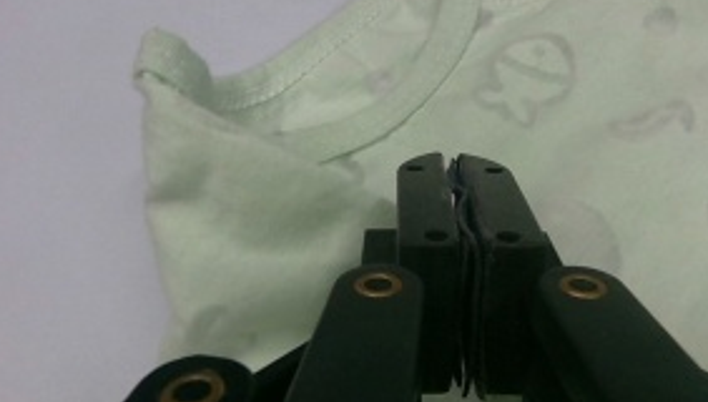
hey which is further back, point (x=387, y=46) or point (x=284, y=265)
A: point (x=387, y=46)
B: point (x=284, y=265)
A
hey which is further back, point (x=295, y=1) or point (x=375, y=249)
A: point (x=375, y=249)
B: point (x=295, y=1)
B
Tell me how far into the scene point (x=106, y=212) sits, measured from the camera.
A: 247 millimeters
B: 146 millimeters
C: 86 millimeters
D: 51 millimeters
B
What's the depth of point (x=536, y=104) in this frame?
A: 69 millimeters
B: 133 millimeters
C: 36 millimeters
D: 255 millimeters
B
Please report the distance between the lens and point (x=445, y=76).
A: 143 millimeters
B: 268 millimeters
A
